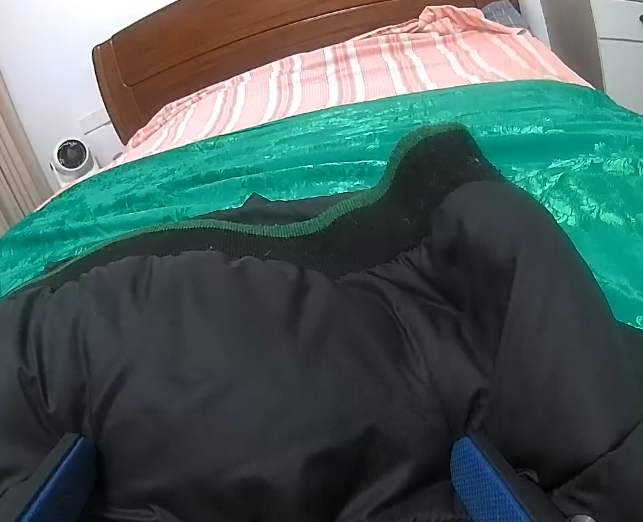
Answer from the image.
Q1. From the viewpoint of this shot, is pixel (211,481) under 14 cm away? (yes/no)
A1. Yes.

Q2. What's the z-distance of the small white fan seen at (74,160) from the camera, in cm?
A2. Roughly 189 cm.

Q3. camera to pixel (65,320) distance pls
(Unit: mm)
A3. Roughly 118 mm.

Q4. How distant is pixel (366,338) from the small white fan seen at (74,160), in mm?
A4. Roughly 2283 mm.

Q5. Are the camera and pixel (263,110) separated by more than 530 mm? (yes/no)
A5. Yes.

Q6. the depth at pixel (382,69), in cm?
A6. Roughly 121 cm.

